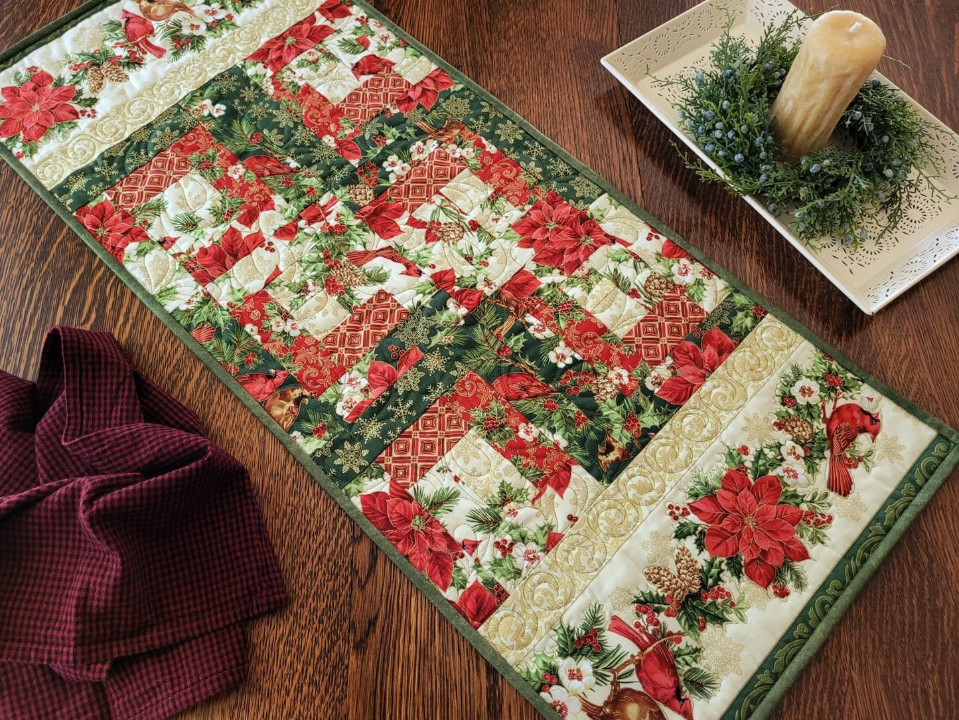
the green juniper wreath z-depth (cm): 77.2
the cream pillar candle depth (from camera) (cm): 74.0
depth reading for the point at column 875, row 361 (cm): 78.3
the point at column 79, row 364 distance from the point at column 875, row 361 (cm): 58.5
